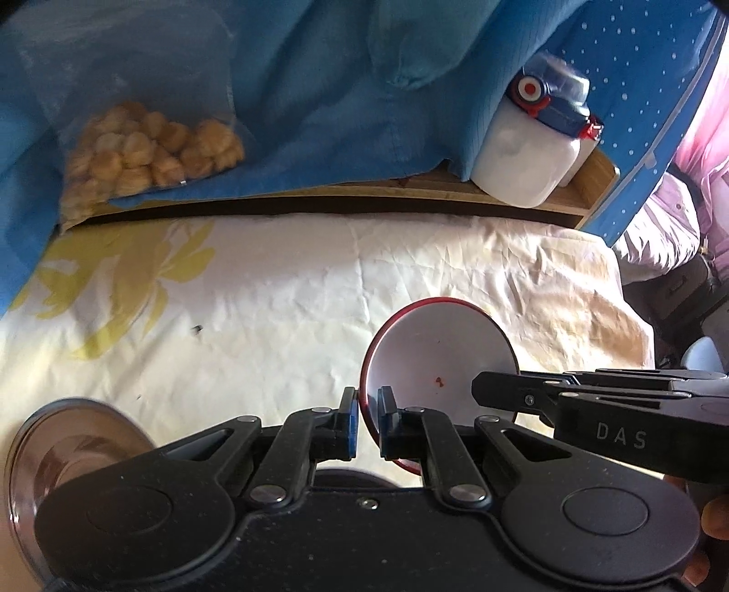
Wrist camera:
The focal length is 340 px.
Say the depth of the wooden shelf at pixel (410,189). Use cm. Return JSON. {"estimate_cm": 29.6}
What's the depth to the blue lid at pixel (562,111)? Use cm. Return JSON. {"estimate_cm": 21.9}
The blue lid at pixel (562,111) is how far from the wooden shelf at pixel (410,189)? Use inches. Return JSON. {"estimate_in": 6.3}
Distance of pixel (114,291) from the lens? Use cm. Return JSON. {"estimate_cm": 22.0}
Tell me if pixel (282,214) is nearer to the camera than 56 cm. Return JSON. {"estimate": true}
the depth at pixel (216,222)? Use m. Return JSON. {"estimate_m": 0.255}
